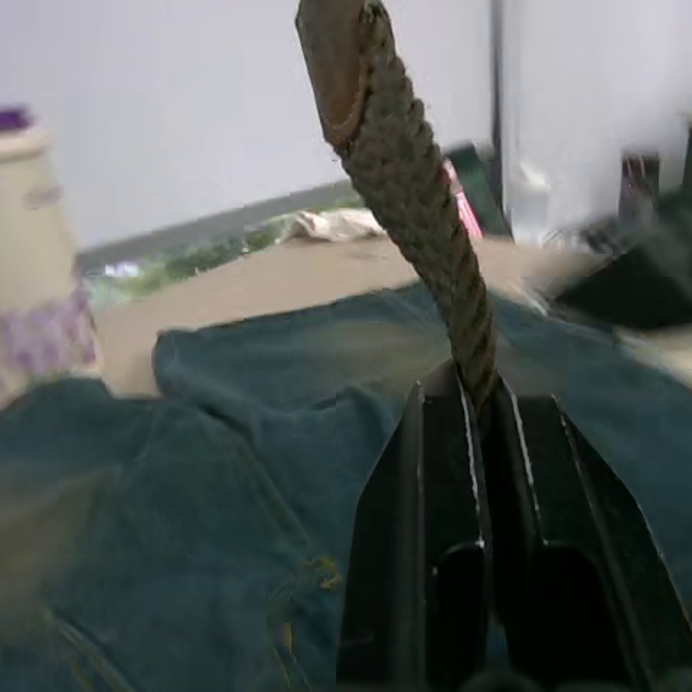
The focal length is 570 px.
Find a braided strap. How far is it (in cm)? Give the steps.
Position in the image: (391, 159)
Edge pixels: (366, 89), (482, 416)
Span in pixels = √((482 − 366)² + (416 − 89)²) = 347 px
True span ≈ 4.8 cm
Distance from the camera = focal length × true span / span in pixels = 570 × 4.8 / 347 = 7.9 cm
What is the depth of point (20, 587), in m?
0.221
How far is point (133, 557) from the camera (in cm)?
23.4
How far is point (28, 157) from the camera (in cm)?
34.8
